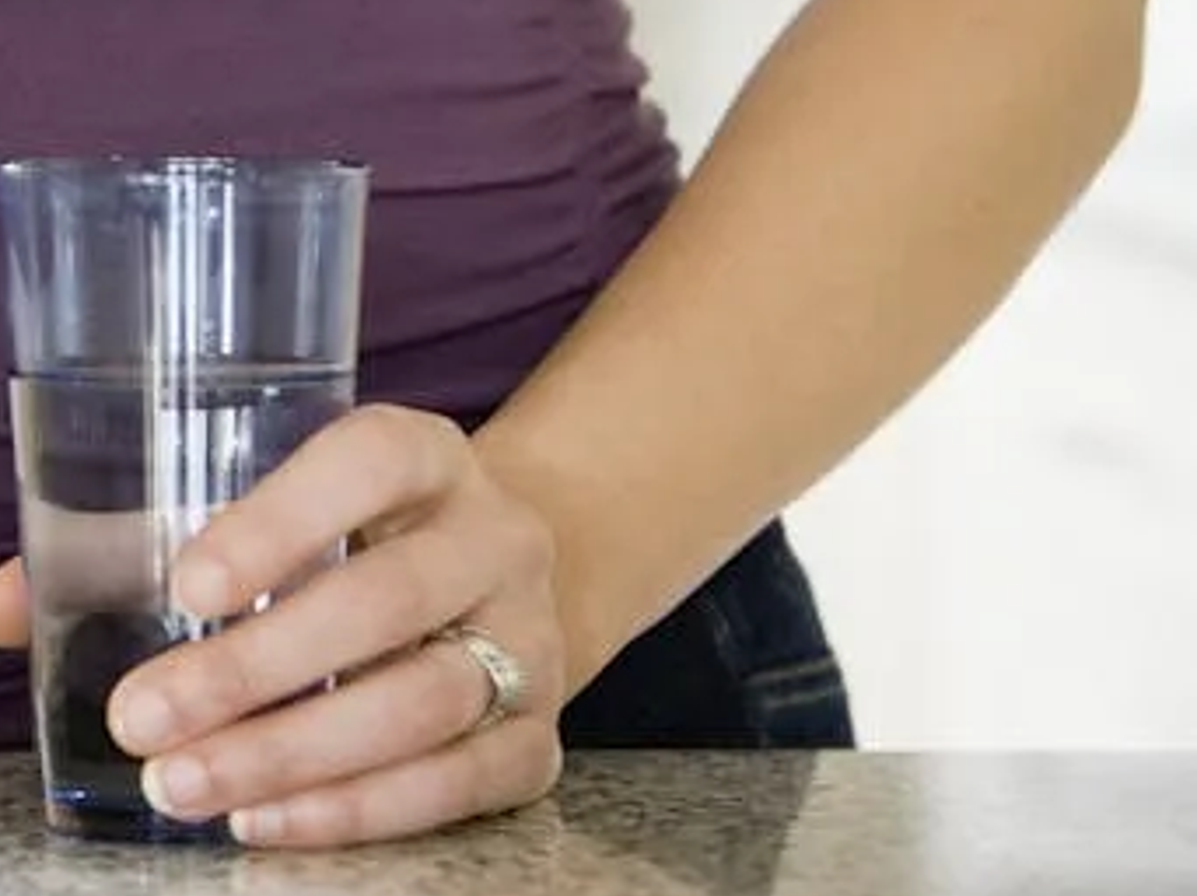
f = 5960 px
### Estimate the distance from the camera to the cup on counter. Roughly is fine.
about 1.3 meters

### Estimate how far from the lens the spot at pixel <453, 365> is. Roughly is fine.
about 1.6 meters

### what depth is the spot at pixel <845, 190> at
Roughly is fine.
about 1.5 meters

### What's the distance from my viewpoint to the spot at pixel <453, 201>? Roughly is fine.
about 1.6 meters

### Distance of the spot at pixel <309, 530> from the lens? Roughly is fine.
about 1.3 meters

